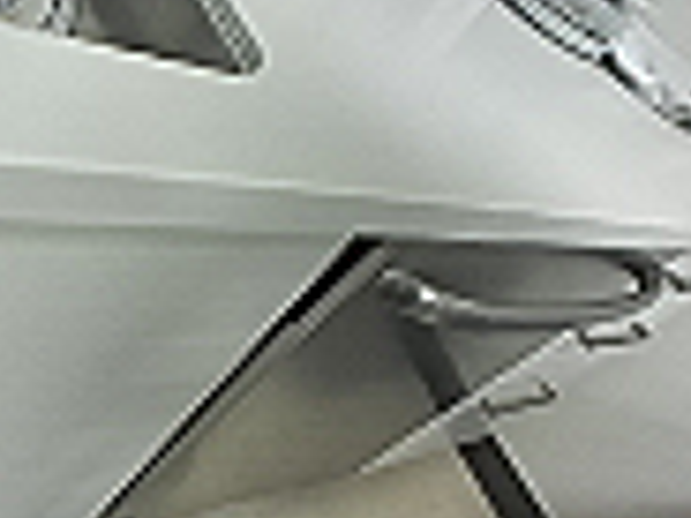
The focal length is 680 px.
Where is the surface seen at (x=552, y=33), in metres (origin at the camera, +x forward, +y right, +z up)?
(1.161, 0.324, 0.362)

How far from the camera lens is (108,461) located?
0.740m

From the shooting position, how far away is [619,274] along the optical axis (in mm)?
948

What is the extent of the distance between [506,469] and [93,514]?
114.4 centimetres

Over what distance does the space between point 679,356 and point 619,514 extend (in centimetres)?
37.5

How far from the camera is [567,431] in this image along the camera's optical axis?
1.641 metres

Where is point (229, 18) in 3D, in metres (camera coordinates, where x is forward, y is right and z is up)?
(0.526, -0.091, 0.188)

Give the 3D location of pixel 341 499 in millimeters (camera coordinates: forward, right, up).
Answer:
(1494, -12, -523)

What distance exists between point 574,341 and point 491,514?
70.3 centimetres

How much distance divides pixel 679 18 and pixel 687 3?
28 mm

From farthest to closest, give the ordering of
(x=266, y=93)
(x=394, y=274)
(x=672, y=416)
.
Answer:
(x=672, y=416) → (x=394, y=274) → (x=266, y=93)

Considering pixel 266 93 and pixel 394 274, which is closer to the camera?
pixel 266 93

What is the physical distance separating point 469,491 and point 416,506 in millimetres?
206

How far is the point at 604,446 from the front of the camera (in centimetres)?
159.3

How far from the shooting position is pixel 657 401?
5.004 feet

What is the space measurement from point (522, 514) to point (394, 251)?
4.439 ft

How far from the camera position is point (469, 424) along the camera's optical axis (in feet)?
4.986

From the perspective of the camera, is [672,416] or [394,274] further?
[672,416]

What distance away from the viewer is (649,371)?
5.017ft

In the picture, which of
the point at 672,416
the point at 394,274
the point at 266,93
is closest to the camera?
the point at 266,93

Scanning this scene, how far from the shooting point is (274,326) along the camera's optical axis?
0.642m

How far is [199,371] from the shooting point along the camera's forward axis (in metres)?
0.643
